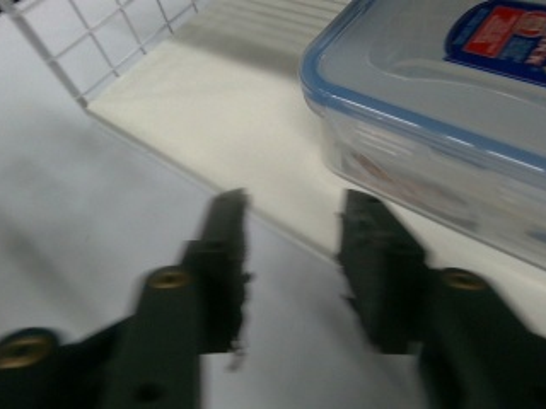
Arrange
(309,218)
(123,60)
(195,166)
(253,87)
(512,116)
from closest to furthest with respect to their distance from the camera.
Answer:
(512,116), (309,218), (195,166), (253,87), (123,60)

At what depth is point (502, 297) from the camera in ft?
0.22

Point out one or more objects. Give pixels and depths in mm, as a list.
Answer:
- container (485,128): 101 mm

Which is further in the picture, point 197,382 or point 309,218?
point 309,218

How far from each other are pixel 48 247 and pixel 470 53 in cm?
19.9

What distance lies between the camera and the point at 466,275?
74 mm

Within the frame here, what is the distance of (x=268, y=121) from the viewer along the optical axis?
18.8 cm

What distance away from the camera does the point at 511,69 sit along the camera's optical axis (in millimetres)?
110

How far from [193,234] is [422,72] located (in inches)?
4.56

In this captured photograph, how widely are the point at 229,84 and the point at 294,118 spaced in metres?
0.05

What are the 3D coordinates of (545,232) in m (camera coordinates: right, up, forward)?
(0.078, -0.008, 0.110)

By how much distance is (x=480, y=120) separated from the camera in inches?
4.03

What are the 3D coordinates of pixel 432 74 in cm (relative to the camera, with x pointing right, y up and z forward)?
(4.8, 4.0, 11.4)

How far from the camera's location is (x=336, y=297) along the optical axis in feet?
0.48

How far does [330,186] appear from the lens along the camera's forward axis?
161mm

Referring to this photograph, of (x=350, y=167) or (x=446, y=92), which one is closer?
(x=446, y=92)

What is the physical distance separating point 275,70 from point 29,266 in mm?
165

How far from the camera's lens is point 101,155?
215 millimetres
